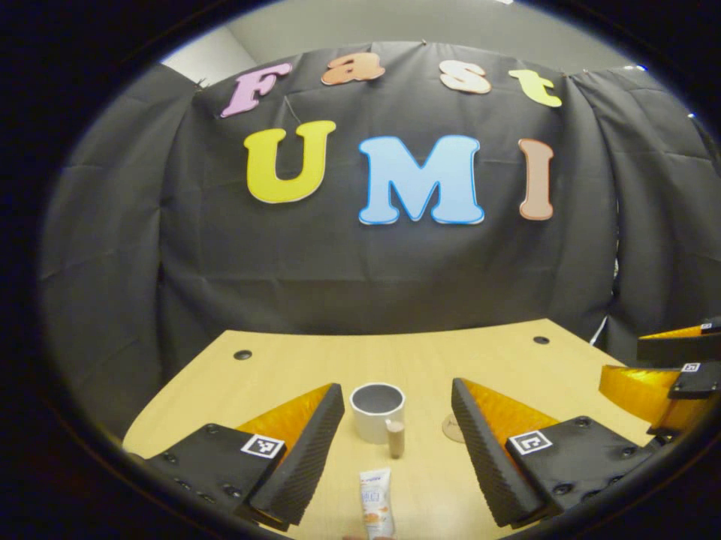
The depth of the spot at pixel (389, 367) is 17.4 inches.
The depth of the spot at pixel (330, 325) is 24.2 inches.
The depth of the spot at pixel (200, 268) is 24.3 inches.
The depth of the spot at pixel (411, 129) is 19.1 inches.
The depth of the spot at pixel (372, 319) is 23.7 inches.
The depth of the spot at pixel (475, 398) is 3.6 inches.
